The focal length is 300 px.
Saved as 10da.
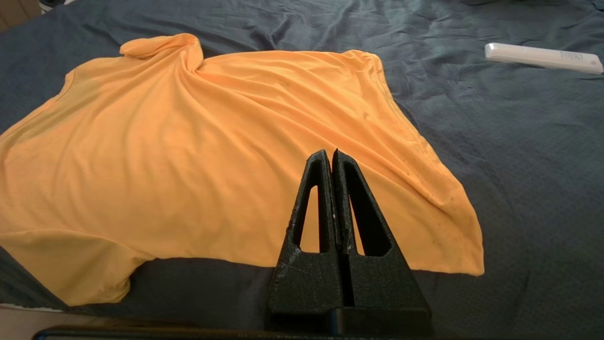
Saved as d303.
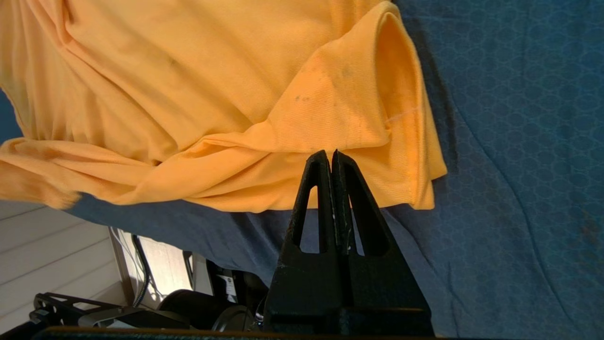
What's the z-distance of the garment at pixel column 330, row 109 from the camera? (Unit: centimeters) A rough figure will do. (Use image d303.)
16 centimeters, roughly.
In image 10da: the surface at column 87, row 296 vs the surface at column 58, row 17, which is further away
The surface at column 58, row 17, by depth.
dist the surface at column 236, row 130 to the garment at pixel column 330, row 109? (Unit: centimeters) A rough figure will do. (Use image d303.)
Looks like 9 centimeters.
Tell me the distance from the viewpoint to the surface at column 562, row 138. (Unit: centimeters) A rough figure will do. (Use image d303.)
Approximately 14 centimeters.
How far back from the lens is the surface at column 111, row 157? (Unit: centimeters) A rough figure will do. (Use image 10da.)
It's about 36 centimeters away.
